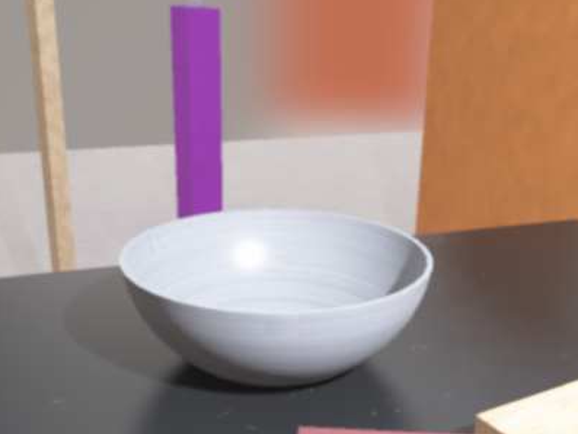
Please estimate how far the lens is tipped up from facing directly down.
73°
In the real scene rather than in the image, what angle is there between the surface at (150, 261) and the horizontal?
70°
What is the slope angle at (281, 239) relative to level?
68°
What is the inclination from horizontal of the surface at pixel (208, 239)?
71°
